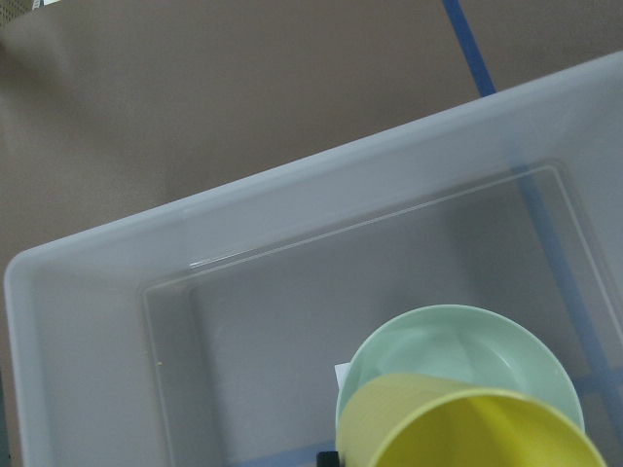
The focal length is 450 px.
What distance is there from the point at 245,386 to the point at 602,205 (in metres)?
0.24

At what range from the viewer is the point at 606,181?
241 millimetres

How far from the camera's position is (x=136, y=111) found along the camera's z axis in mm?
350

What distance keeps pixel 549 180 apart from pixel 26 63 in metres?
0.42

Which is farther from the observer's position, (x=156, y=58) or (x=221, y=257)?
(x=156, y=58)

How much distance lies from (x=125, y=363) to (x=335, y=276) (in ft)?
0.49

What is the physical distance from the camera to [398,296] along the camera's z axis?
0.28m

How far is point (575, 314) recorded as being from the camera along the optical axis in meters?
0.26

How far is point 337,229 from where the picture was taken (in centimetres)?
29.9

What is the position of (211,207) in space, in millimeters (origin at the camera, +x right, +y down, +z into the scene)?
(-50, -14, 224)

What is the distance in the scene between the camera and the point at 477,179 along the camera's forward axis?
0.28 metres

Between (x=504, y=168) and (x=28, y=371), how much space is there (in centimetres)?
28.4

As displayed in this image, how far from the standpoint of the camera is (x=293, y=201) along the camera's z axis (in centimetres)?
24.5

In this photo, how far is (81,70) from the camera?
0.37 meters

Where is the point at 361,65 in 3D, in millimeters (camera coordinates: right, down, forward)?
(35, -120, 318)

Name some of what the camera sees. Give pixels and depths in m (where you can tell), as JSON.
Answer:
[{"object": "yellow cup", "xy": [466, 428]}, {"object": "pale green bowl", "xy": [458, 354], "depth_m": 0.268}]

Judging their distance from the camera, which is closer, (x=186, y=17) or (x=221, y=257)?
(x=221, y=257)

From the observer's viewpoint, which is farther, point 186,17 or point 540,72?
point 186,17
